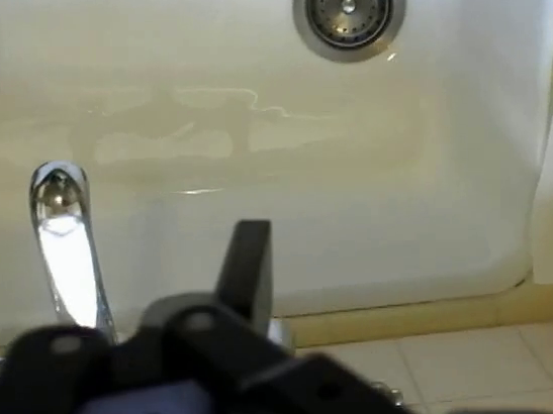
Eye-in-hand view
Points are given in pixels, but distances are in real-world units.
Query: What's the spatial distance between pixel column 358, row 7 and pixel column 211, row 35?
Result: Around 145 millimetres
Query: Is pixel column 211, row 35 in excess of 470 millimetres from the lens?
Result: Yes
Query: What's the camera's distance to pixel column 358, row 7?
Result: Around 712 millimetres
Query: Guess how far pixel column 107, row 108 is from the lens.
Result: Around 731 millimetres
